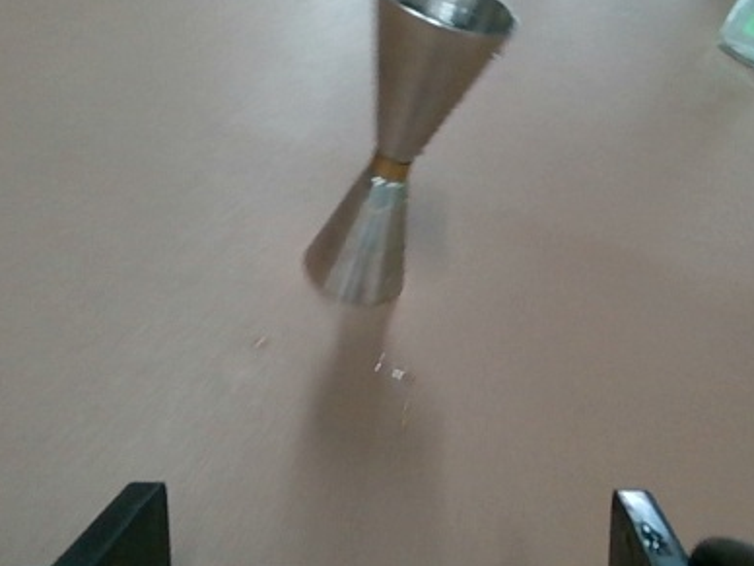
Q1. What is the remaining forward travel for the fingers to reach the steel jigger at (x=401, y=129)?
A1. roughly 9.9 centimetres

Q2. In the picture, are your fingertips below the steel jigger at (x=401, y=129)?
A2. yes

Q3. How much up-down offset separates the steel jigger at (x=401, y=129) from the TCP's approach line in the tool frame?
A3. up: 9.2 centimetres

